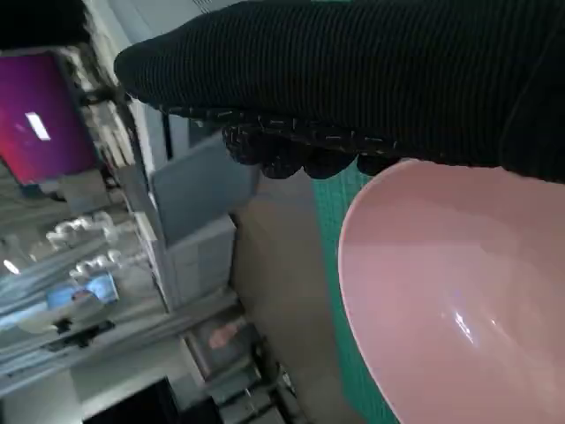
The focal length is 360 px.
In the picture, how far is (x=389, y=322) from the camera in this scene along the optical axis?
10.81 inches

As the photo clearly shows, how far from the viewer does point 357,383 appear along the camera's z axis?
511 mm

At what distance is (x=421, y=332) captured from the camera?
27.4 cm

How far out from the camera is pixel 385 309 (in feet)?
0.903

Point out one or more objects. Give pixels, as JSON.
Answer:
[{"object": "bowl", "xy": [450, 301]}, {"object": "glove", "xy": [353, 79]}]
